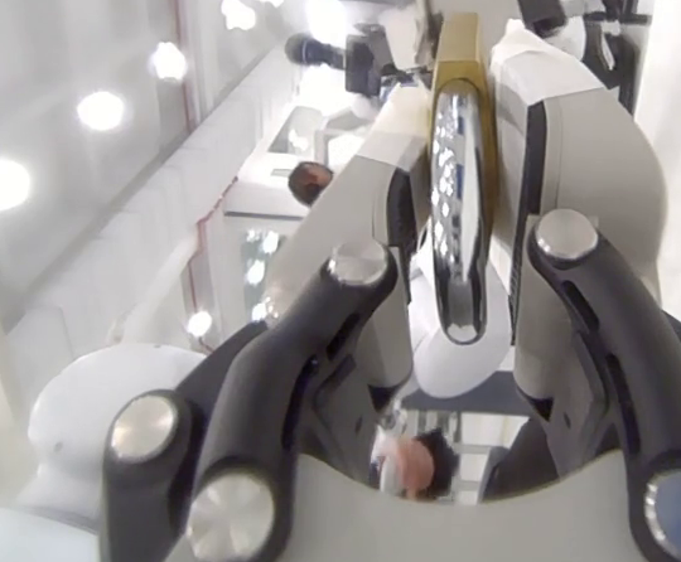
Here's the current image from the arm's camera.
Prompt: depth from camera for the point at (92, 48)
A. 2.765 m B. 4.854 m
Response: B

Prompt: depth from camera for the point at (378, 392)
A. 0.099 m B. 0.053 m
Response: A

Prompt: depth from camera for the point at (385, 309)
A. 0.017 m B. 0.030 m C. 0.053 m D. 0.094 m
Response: D

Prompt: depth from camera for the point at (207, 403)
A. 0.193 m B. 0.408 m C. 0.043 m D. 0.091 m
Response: D

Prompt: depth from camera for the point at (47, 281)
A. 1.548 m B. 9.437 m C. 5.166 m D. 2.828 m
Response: C

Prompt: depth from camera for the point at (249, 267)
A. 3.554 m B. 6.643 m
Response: B

